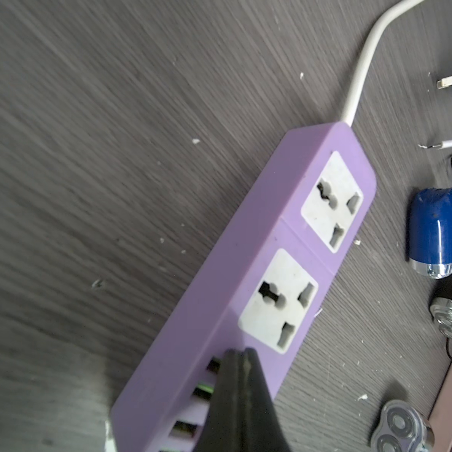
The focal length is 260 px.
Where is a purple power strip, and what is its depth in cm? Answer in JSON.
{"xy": [258, 245], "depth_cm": 9.3}
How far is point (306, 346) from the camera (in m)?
0.166
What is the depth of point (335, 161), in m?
0.106
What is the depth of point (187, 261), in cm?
11.2
